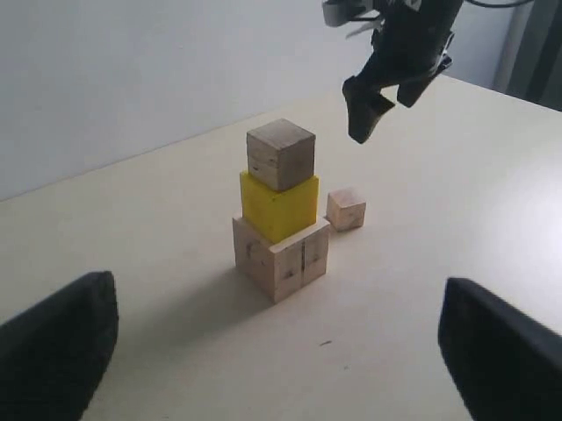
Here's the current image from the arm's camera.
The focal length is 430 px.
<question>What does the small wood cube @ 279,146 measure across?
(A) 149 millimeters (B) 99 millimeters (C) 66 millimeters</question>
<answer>C</answer>
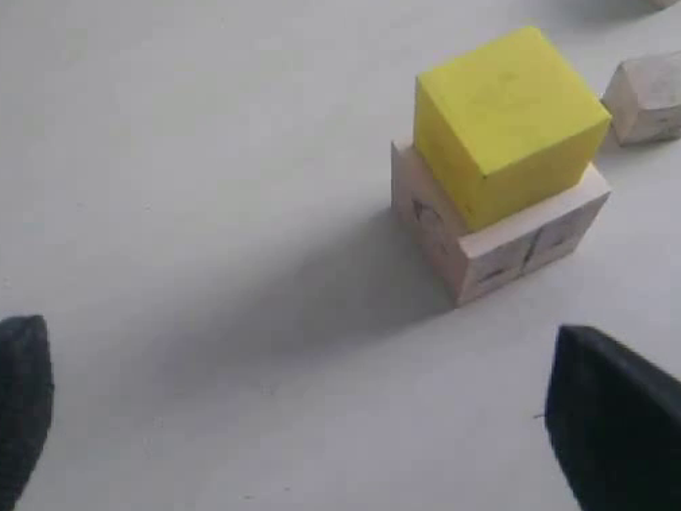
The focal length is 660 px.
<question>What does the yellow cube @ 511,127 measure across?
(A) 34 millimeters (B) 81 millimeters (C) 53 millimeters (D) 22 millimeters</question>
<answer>B</answer>
